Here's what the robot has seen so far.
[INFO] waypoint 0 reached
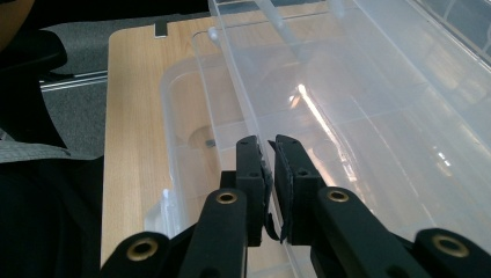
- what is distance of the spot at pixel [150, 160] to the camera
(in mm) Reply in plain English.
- From where the picture was taken, the spot at pixel [150, 160] is about 303 mm away.
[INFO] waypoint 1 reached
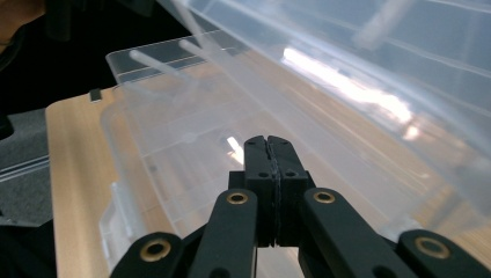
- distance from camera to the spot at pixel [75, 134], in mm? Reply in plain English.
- The spot at pixel [75, 134] appears at a camera distance of 427 mm.
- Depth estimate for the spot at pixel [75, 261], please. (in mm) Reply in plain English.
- The camera is separated from the spot at pixel [75, 261] by 273 mm.
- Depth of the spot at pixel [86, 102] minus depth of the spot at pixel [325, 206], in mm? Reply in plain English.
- The additional distance from the camera to the spot at pixel [86, 102], beyond the spot at pixel [325, 206], is 431 mm.
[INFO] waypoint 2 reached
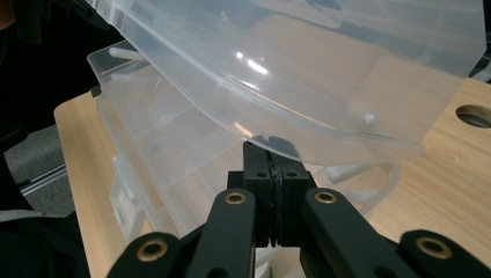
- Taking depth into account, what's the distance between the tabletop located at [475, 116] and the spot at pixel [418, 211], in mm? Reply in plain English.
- Measured point to point, the tabletop located at [475, 116] and the spot at pixel [418, 211] are 200 mm apart.
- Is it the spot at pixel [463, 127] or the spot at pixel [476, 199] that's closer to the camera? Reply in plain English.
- Comparing how far the spot at pixel [463, 127] and the spot at pixel [476, 199] are from the camera, the nearer is the spot at pixel [476, 199].
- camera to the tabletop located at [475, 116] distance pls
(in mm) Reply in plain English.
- By my estimate, the tabletop located at [475, 116] is 358 mm from the camera.
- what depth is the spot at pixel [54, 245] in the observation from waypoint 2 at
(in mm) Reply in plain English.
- The distance between the lens and the spot at pixel [54, 245] in the observation from waypoint 2 is 331 mm.
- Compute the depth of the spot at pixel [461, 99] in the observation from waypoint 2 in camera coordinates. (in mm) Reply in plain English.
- By my estimate, the spot at pixel [461, 99] in the observation from waypoint 2 is 378 mm from the camera.
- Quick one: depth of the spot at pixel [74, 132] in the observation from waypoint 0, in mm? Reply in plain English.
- The distance between the camera and the spot at pixel [74, 132] in the observation from waypoint 0 comes out to 1095 mm.
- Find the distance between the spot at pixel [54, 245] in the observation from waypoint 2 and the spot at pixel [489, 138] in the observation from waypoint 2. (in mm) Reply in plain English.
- Measured point to point, the spot at pixel [54, 245] in the observation from waypoint 2 and the spot at pixel [489, 138] in the observation from waypoint 2 are 585 mm apart.
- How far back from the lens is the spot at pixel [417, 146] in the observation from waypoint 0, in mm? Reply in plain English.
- In camera coordinates, the spot at pixel [417, 146] in the observation from waypoint 0 has a depth of 233 mm.
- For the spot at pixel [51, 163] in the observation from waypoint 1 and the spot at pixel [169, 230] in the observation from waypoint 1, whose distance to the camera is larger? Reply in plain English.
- Seen from the camera, of the spot at pixel [51, 163] in the observation from waypoint 1 and the spot at pixel [169, 230] in the observation from waypoint 1 the further one is the spot at pixel [51, 163] in the observation from waypoint 1.
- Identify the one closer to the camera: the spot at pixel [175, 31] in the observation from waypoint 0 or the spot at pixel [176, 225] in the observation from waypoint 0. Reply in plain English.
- Weighing the spot at pixel [175, 31] in the observation from waypoint 0 against the spot at pixel [176, 225] in the observation from waypoint 0 for camera distance, the nearer is the spot at pixel [176, 225] in the observation from waypoint 0.
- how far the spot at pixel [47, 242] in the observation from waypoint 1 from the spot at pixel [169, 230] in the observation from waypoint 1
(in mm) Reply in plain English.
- The segment joining the spot at pixel [47, 242] in the observation from waypoint 1 and the spot at pixel [169, 230] in the observation from waypoint 1 has a length of 199 mm.
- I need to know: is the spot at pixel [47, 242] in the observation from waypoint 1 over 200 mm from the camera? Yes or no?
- yes
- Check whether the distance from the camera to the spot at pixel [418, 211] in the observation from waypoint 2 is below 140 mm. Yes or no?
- no
